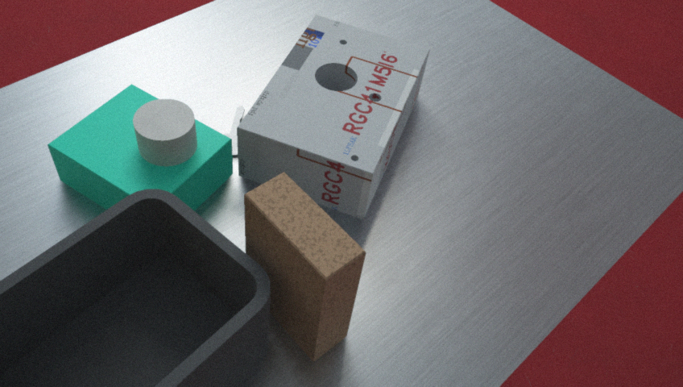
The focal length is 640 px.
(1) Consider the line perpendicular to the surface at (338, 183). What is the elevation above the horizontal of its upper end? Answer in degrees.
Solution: 0
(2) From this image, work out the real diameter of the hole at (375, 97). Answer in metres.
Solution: 0.009
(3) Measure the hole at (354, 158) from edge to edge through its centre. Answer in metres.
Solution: 0.005
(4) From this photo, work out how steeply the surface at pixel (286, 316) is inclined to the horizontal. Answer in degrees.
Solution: 90
